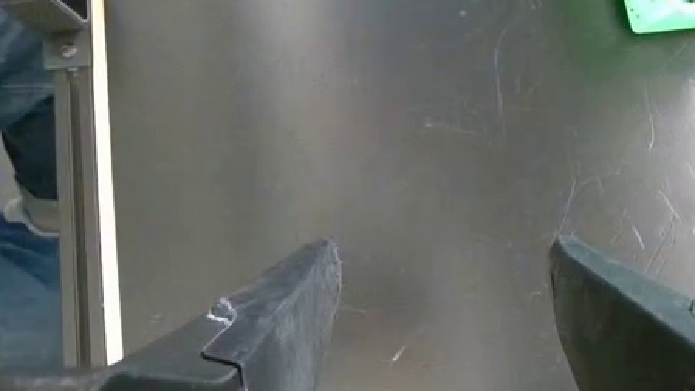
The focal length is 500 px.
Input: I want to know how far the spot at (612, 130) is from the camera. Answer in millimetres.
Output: 298 millimetres
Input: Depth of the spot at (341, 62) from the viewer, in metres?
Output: 0.301 metres
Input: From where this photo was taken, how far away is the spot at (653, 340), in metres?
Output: 0.065 metres
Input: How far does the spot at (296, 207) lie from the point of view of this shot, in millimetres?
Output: 289 millimetres
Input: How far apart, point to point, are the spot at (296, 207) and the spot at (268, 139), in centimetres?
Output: 4.2 centimetres
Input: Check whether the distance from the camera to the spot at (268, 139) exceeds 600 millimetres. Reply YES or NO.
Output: NO
